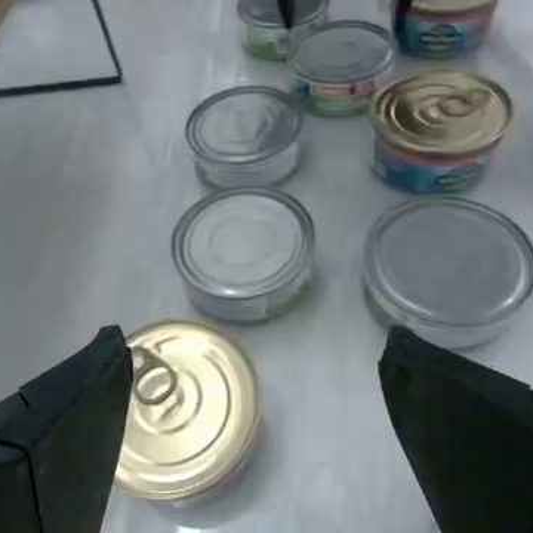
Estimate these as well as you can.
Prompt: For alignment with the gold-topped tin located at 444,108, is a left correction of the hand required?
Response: no

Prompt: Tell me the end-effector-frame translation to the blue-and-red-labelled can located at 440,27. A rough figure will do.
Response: The fingertips need to go 171 mm to the right, 109 mm up and 324 mm forward.

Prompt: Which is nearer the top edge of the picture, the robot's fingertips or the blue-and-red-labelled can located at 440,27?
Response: The blue-and-red-labelled can located at 440,27 is nearer the top of the picture than the robot's fingertips.

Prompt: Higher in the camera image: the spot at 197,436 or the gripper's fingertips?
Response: The gripper's fingertips are higher in the camera image.

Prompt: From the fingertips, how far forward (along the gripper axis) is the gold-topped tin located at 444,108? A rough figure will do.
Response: The gold-topped tin located at 444,108 is 225 mm ahead.

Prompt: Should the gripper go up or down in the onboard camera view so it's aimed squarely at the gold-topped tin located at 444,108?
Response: The gripper should go up.

